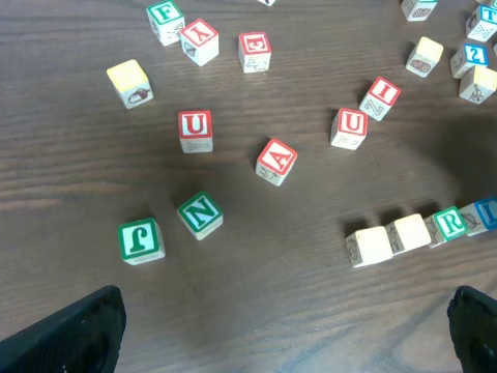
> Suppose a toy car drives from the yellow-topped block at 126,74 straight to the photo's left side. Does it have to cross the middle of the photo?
no
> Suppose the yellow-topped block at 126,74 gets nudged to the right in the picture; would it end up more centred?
yes
